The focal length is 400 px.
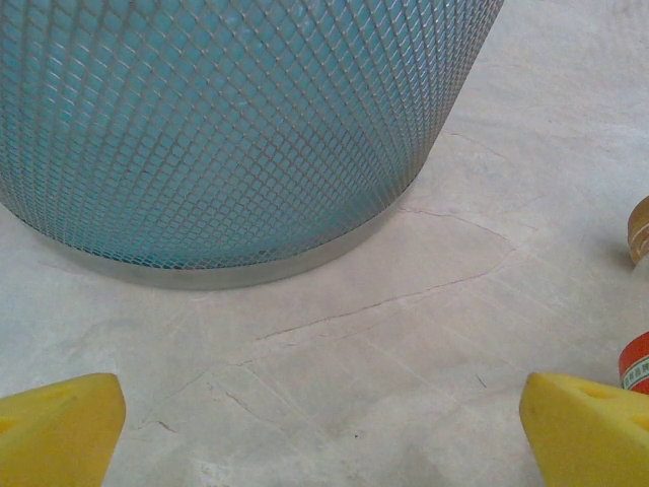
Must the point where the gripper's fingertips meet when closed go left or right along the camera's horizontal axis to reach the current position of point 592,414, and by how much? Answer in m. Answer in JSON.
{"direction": "right", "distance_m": 0.048}

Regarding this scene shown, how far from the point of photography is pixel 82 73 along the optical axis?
7.9 cm

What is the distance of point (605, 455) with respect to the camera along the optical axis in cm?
6.8

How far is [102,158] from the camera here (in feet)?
0.318

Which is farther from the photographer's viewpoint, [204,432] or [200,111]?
[204,432]

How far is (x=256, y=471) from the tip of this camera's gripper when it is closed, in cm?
4.8

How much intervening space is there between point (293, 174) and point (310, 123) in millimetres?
17

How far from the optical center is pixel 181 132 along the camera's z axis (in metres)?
0.093

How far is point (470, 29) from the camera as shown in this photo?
0.113 metres

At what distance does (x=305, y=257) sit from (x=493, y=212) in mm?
95

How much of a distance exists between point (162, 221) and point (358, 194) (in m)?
0.065

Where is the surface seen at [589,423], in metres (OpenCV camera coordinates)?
(0.049, 0.032, 0.071)

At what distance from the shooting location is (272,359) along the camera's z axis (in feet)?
0.462

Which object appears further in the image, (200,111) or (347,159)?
(347,159)

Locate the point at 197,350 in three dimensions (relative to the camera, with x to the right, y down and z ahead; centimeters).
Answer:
(-4.3, 3.8, 14.1)

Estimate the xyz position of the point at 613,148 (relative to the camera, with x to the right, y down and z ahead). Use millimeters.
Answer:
(164, -54, 219)

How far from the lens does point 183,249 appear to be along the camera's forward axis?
0.132 m

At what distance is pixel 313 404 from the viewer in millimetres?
133

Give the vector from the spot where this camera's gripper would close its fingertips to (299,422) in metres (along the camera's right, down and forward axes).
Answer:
(-0.007, 0.023, 0.037)

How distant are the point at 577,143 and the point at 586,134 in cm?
1.2

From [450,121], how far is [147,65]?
0.604 ft

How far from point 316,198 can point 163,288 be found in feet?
0.235

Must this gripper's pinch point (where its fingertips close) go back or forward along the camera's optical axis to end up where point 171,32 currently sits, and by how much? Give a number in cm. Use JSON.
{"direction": "back", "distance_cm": 1.8}

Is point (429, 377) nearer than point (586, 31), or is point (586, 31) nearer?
point (429, 377)

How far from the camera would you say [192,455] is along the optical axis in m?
0.122

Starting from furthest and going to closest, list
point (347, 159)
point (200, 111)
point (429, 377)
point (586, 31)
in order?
point (586, 31), point (429, 377), point (347, 159), point (200, 111)

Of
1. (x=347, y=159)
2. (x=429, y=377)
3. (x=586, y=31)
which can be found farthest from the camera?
(x=586, y=31)
